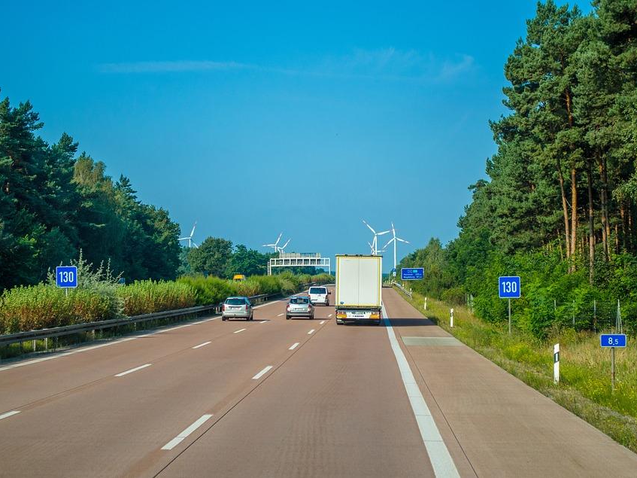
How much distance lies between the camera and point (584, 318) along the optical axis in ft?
84.5

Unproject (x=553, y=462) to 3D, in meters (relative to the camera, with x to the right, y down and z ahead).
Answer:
(2.61, 2.49, 8.14)

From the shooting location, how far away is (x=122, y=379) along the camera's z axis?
16.0m

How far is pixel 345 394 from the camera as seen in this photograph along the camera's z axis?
45.1 ft

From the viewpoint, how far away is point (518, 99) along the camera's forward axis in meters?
49.0

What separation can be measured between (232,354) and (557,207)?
122ft

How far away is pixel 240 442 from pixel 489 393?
6626 millimetres

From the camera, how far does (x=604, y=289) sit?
2767cm

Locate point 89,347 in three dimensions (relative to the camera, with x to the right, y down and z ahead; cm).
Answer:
(-799, 377, 2559)

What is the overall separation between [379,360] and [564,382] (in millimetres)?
6467

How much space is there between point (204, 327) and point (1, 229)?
68.1 ft

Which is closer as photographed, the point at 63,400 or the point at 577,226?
the point at 63,400

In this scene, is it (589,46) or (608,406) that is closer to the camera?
(608,406)

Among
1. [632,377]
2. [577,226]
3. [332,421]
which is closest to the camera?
[332,421]

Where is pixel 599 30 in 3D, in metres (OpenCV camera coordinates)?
(12.16, -9.03, 31.71)

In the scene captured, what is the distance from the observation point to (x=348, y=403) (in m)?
12.6

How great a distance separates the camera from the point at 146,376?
1651cm

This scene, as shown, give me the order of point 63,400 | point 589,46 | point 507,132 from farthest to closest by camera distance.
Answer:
point 507,132
point 589,46
point 63,400

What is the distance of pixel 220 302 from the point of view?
2289 inches

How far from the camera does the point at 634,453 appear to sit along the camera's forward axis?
28.8 feet

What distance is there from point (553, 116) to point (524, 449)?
34526 millimetres

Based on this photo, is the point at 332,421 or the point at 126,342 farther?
the point at 126,342

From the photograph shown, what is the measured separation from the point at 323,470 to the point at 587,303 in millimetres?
20045
